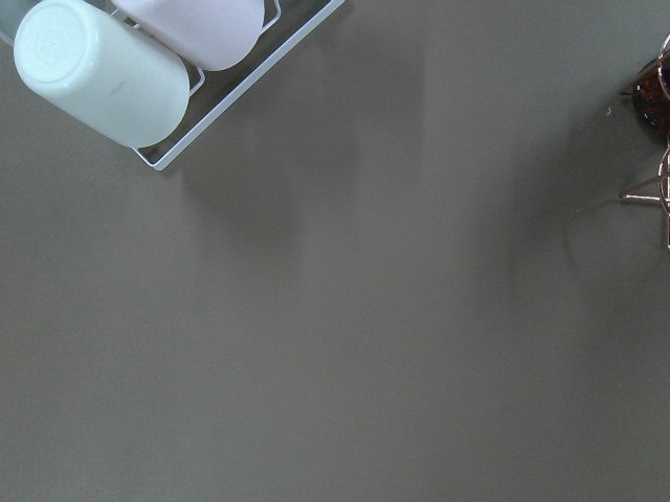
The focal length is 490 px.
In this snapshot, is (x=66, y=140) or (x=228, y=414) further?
(x=66, y=140)

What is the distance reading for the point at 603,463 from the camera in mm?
380

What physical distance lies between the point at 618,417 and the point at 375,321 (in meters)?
0.205

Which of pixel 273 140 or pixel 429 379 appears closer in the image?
pixel 429 379

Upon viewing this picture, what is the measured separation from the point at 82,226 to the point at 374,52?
0.293m

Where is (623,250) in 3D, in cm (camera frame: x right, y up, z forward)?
(23.5, 0.3, 39.7)

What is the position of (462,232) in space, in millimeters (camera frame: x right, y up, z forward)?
(105, 18, 404)

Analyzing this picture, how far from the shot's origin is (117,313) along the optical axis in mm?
408

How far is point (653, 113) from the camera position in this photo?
15.27 inches

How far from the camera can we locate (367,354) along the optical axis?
397 millimetres

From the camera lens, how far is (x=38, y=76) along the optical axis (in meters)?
0.267

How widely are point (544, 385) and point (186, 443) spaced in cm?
29.2

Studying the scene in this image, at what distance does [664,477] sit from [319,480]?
27.0 cm

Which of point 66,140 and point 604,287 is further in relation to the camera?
point 66,140

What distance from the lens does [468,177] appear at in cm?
40.9

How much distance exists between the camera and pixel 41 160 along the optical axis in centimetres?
42.4

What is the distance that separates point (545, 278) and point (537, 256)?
0.019 meters

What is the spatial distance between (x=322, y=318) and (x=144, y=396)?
0.524ft

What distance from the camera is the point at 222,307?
0.405 m

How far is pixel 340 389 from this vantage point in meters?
0.395

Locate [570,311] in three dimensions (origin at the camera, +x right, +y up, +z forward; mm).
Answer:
(190, -46, 394)
